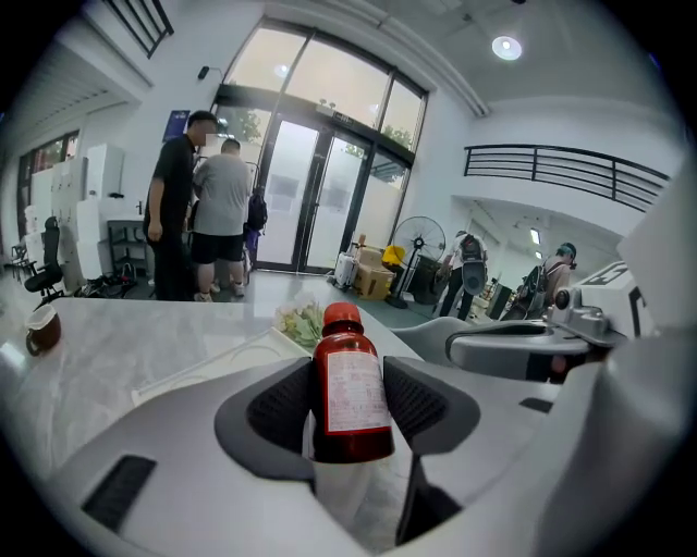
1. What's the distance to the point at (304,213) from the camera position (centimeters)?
246.9
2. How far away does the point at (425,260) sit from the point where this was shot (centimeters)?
290.8
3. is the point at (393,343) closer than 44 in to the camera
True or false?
true
